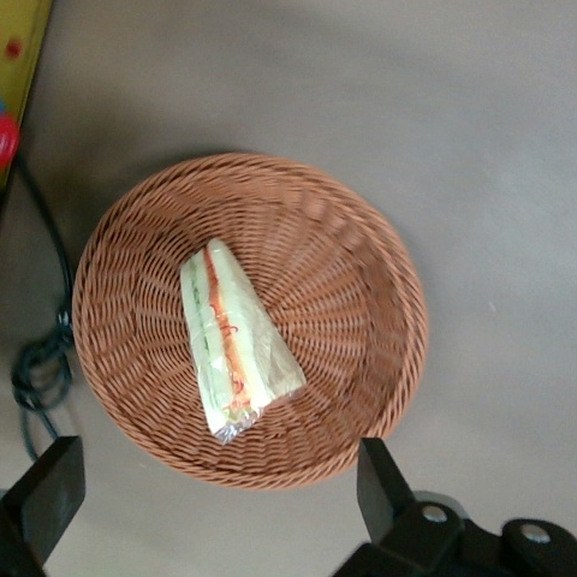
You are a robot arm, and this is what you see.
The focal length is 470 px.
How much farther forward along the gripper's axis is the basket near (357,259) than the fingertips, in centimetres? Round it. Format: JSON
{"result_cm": 23}
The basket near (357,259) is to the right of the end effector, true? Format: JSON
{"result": true}
